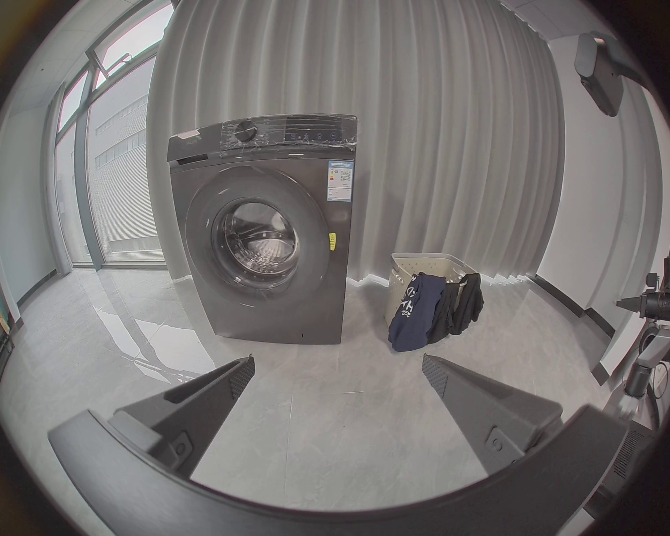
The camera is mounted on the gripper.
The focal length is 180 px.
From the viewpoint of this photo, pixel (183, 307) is 89.9 cm away.
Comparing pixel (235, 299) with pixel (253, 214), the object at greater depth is pixel (235, 299).
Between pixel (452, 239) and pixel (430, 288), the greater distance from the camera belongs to pixel (452, 239).
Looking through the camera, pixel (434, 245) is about 119.3 cm away.
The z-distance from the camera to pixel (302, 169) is 44.9 cm.
